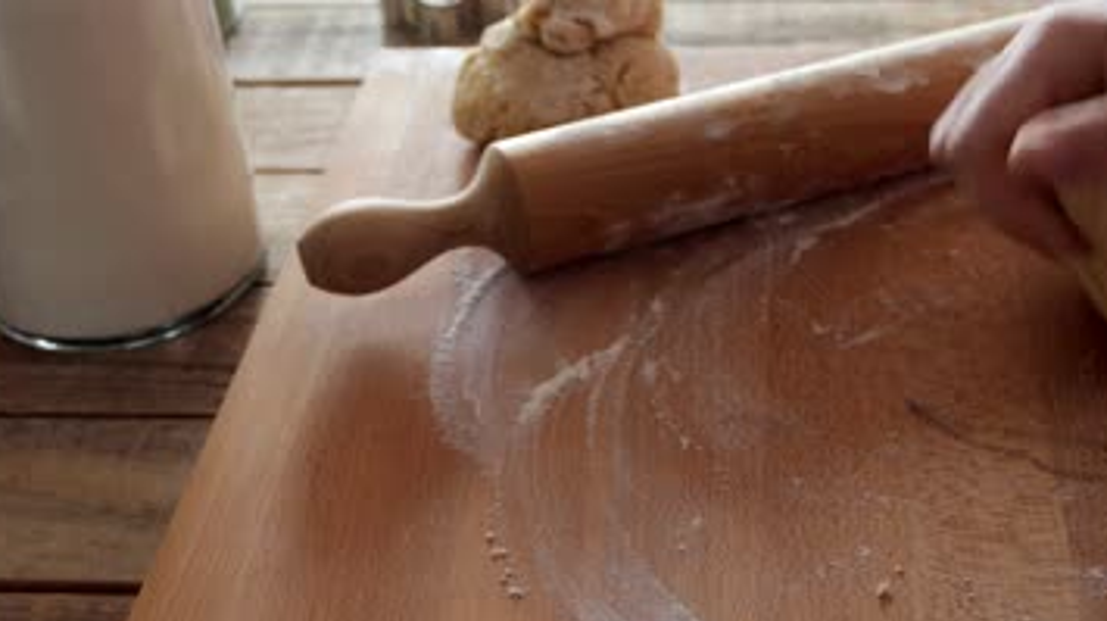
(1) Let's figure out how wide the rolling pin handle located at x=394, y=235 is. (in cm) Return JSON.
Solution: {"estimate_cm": 3.5}
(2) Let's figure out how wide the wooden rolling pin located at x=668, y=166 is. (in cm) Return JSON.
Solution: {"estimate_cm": 5.5}
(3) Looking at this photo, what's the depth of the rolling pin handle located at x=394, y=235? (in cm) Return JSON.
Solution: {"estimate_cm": 107.1}
